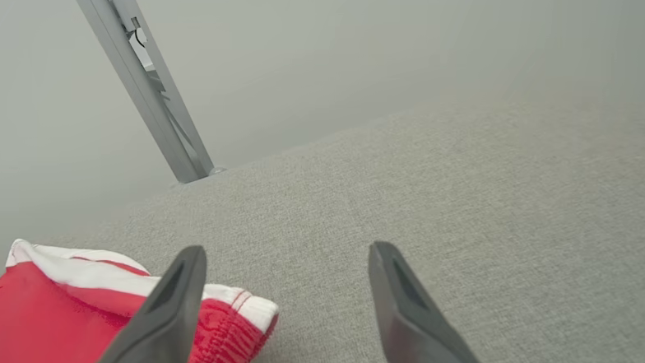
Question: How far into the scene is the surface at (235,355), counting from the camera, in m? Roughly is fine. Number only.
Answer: 0.14

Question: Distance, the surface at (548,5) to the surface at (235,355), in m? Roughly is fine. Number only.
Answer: 0.71

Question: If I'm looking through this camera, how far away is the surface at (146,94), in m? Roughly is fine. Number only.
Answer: 0.61

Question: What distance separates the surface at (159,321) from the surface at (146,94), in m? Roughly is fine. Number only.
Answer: 0.61

